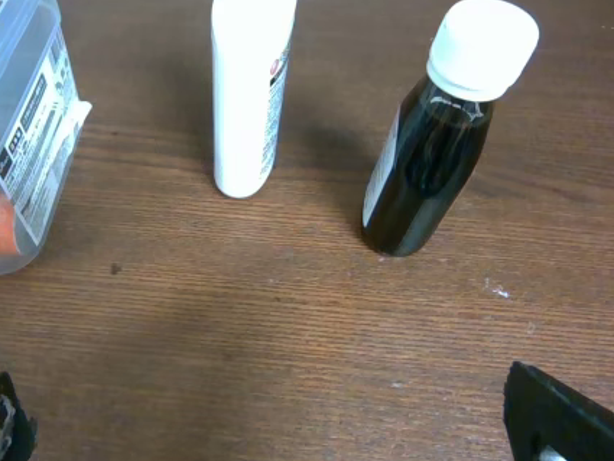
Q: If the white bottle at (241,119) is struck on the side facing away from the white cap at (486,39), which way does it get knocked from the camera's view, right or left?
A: right
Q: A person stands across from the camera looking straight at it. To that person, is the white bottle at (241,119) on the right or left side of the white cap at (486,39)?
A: right
